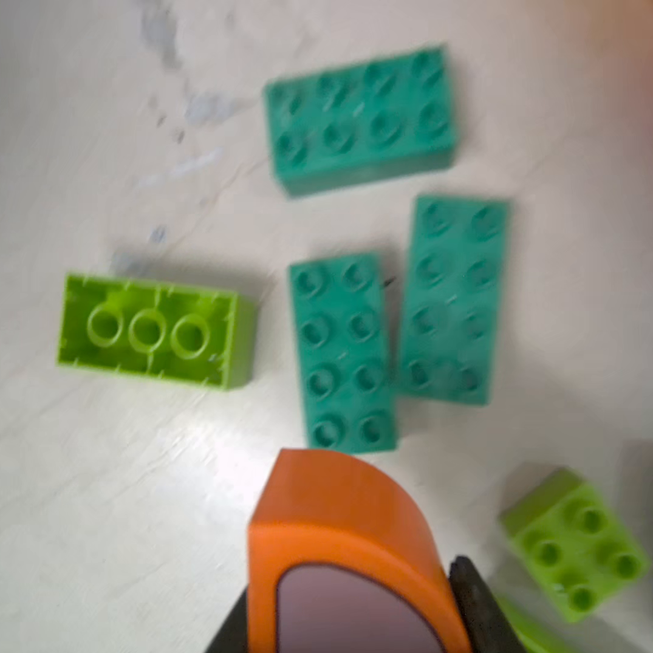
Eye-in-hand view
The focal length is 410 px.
The dark teal-green lego at (335,287) is how far from the camera in cm?
14.0
Estimate depth: the teal brick at (364,119). Report lengths in cm.
13.9
What is the true length of the teal brick at (364,119), not its size in pixels in cm?
6.3
